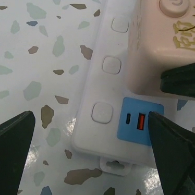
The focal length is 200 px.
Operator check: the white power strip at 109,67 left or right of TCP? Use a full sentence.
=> Compared with the jaws, the white power strip at 109,67 is off to the right.
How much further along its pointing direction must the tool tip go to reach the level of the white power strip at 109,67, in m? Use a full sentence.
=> The forward offset of the white power strip at 109,67 from the gripper's fingertips along the gripper's pointing direction is 0.042 metres.
